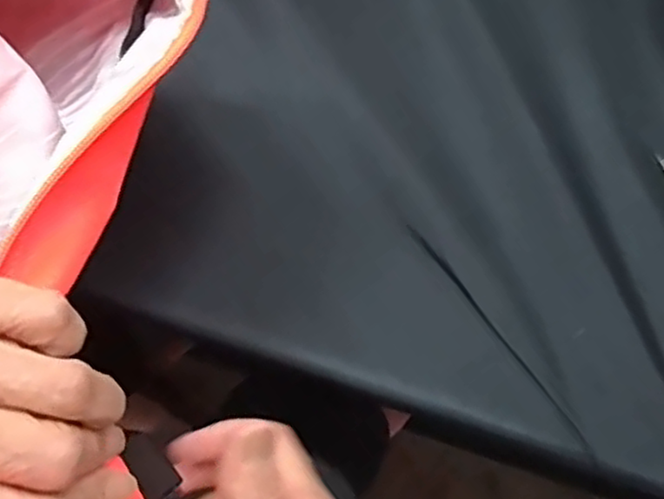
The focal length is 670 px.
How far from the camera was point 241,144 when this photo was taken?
1.311 ft

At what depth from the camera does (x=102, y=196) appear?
28.2 cm

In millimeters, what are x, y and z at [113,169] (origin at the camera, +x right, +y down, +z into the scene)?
(-89, -31, 289)

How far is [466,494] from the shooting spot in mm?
995

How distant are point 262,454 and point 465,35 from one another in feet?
1.21

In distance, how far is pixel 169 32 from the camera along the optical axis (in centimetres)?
28.6

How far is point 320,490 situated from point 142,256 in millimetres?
162

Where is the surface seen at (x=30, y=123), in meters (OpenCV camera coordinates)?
(-0.123, -0.049, 0.296)

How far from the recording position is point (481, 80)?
1.607 feet

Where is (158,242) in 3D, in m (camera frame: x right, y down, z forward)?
(-0.093, -0.002, 0.375)

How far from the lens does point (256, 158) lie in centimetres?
40.1

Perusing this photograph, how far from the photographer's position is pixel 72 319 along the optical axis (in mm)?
222

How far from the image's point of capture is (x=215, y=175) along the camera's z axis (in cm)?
39.5

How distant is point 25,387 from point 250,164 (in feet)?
0.72

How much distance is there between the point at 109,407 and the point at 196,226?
17.8 cm

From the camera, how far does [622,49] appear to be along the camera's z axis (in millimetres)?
443
